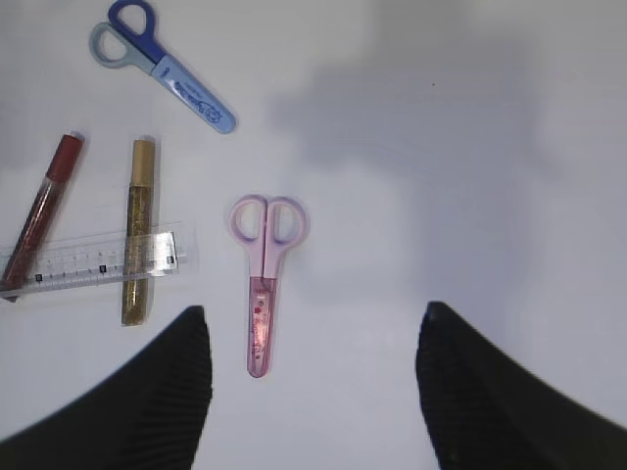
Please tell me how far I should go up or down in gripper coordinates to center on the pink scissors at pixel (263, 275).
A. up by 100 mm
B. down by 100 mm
B.
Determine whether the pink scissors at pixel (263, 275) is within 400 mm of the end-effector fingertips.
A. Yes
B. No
A.
